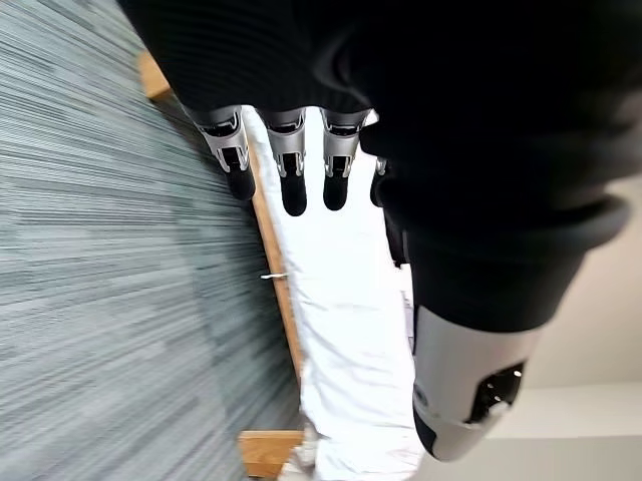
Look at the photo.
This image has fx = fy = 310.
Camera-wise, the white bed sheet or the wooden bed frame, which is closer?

the white bed sheet

